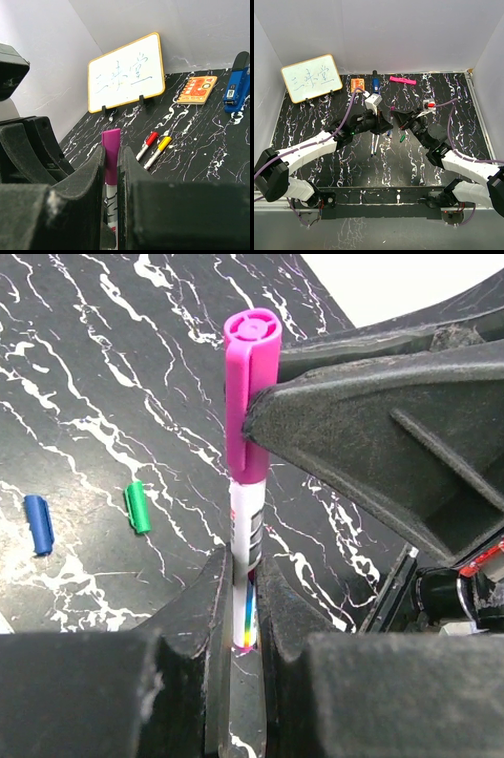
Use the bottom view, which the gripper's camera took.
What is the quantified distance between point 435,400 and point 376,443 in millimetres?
17

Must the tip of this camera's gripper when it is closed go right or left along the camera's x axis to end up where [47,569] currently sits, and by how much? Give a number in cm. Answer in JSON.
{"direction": "left", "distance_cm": 14.1}

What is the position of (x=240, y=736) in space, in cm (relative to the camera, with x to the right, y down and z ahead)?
(-0.9, 18.5, 32.7)

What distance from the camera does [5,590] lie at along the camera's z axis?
271 millimetres

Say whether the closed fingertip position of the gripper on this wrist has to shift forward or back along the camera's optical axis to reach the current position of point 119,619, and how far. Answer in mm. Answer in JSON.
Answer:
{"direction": "forward", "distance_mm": 155}

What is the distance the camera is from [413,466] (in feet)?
0.373

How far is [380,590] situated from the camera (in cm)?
45.6

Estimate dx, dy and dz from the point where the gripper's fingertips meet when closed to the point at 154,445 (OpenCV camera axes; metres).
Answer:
(-0.082, -0.072, 0.210)

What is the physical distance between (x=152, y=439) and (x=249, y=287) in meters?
0.246

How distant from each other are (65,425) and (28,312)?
0.333 ft

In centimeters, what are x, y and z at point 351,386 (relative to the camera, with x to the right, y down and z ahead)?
(2.2, -2.7, 9.2)

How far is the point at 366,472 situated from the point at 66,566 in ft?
0.830

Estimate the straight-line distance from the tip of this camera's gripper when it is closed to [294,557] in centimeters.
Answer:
26.2

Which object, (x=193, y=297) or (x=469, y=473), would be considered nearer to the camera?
(x=469, y=473)

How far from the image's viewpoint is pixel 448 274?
0.512 metres

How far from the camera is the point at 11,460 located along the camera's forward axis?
29.5 cm

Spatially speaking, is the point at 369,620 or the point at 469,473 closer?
the point at 469,473

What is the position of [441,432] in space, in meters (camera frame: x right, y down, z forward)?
(0.050, -0.019, 0.107)

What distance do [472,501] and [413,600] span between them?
382mm

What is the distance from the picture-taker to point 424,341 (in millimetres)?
109

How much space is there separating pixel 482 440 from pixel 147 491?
276mm

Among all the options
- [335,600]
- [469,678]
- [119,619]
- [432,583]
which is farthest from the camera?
[432,583]

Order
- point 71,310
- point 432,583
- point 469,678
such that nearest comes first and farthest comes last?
point 469,678
point 71,310
point 432,583

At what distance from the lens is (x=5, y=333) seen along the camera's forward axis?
1.042 feet

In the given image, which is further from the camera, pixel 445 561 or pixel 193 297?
pixel 193 297

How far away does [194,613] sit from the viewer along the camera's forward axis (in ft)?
0.292

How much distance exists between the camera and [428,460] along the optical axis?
113 mm
